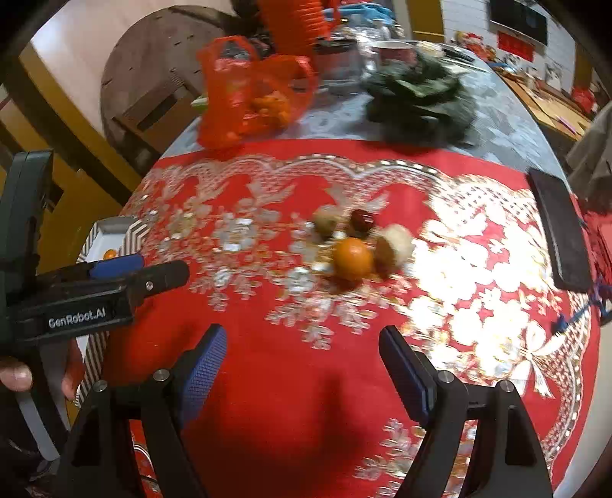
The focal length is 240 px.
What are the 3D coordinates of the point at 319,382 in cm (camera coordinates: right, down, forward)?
(1.4, 9.2, 16.5)

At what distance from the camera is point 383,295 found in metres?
0.182

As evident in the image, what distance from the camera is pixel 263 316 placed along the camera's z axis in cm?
20.3

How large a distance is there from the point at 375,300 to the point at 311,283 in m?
0.057

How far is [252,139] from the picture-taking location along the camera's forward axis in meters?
0.348

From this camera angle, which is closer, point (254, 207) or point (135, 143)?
point (254, 207)

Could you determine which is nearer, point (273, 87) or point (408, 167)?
point (408, 167)

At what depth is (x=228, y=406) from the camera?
17.4 cm

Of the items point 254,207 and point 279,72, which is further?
point 279,72

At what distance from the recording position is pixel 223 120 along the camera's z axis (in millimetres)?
304

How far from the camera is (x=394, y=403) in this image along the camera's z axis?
0.141 meters

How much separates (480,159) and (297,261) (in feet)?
0.871

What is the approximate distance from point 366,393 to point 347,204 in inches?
6.96

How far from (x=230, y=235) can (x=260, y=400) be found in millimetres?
178

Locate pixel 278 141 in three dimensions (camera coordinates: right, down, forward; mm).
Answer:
(-36, -188, 324)

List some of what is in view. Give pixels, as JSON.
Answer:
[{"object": "red plastic bag", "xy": [245, 96]}]

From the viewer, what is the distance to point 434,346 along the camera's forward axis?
0.151 meters

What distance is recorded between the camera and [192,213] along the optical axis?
30.3cm
